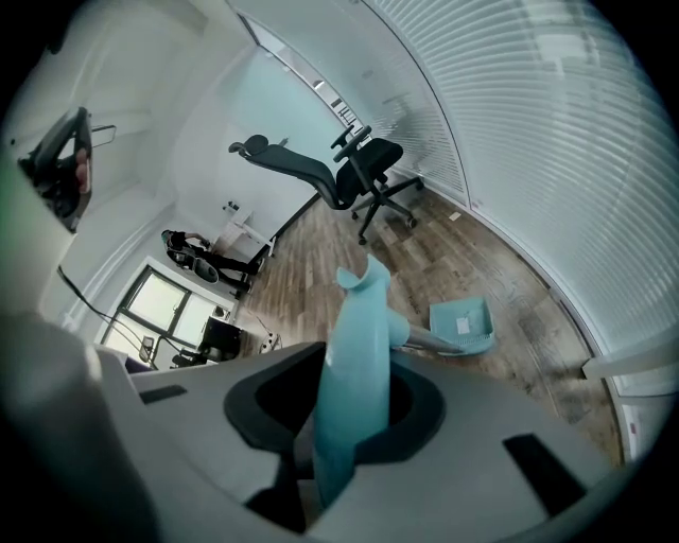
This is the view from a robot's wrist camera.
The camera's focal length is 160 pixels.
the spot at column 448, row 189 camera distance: 32.9 in
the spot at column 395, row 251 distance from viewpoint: 38.9 in
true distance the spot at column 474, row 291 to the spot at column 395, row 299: 15.4 in
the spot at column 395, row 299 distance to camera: 32.4 in
